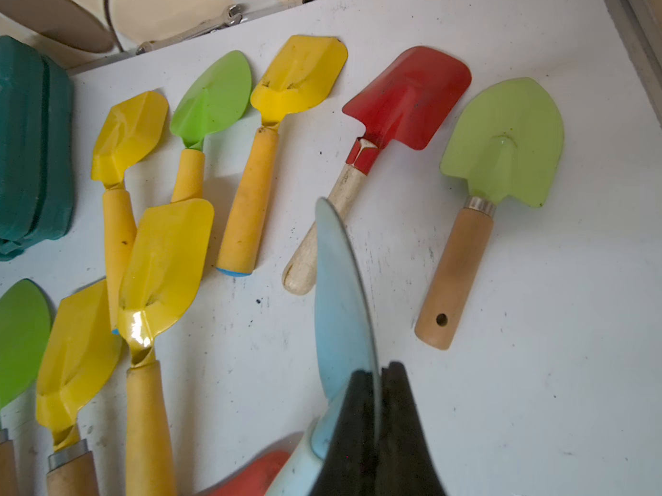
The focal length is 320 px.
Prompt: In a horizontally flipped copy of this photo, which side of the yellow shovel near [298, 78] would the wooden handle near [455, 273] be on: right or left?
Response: left

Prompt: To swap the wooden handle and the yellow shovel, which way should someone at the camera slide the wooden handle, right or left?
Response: left

